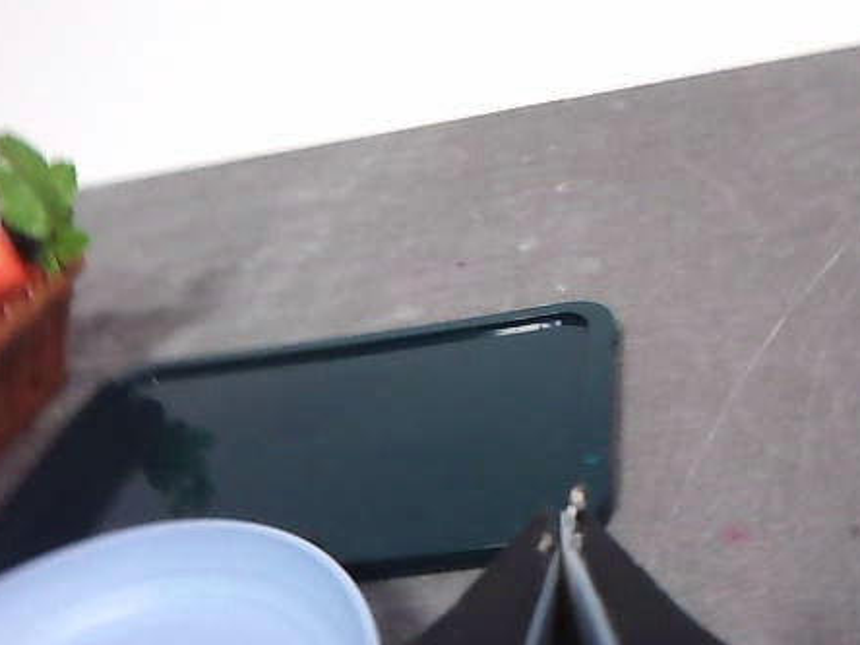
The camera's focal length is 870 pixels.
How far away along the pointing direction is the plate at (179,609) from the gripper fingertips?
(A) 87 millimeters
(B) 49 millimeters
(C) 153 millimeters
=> C
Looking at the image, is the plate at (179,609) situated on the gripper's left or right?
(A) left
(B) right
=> A
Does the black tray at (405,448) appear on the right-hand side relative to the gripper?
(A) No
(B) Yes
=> A
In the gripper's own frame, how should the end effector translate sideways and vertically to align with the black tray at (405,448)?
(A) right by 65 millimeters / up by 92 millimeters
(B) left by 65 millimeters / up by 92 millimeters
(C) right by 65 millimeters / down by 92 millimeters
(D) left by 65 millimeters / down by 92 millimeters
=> D
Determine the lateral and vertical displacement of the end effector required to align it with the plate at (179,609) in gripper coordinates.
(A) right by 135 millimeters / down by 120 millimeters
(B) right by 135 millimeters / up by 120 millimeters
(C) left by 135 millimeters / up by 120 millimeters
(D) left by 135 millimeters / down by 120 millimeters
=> D
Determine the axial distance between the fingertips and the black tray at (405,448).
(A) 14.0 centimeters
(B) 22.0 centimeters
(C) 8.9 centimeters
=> B
